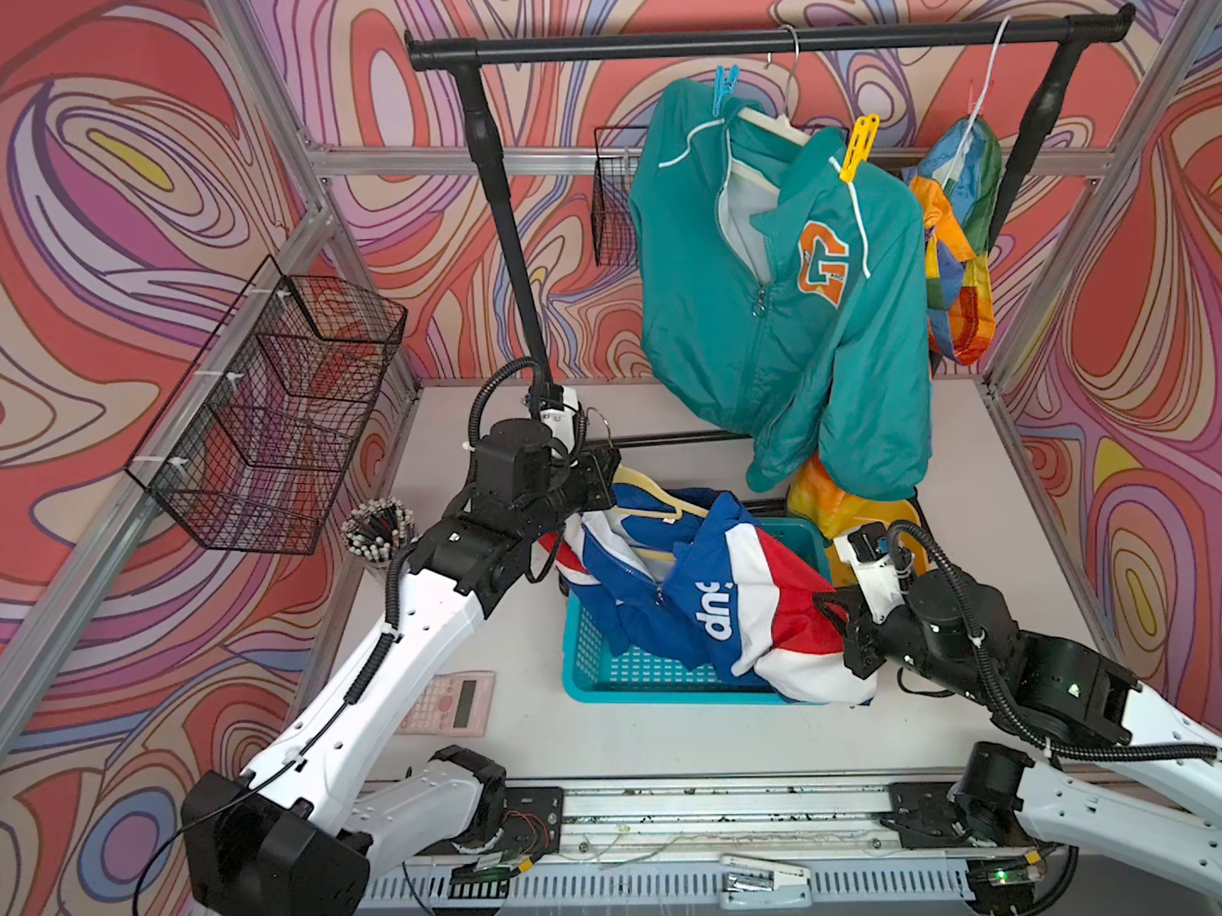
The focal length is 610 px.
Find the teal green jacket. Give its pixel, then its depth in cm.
(791, 314), 74.0 cm
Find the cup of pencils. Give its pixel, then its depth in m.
(372, 530), 0.817 m
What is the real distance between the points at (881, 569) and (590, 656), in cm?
43.0
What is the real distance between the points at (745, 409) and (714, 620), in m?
0.293
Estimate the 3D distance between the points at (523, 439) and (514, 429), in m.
0.021
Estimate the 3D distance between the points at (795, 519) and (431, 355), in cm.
78.0
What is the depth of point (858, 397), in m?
0.637
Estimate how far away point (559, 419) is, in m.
0.666
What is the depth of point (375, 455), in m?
1.148
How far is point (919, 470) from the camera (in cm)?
74.9
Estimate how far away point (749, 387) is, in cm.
84.3
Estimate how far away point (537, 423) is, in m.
0.589
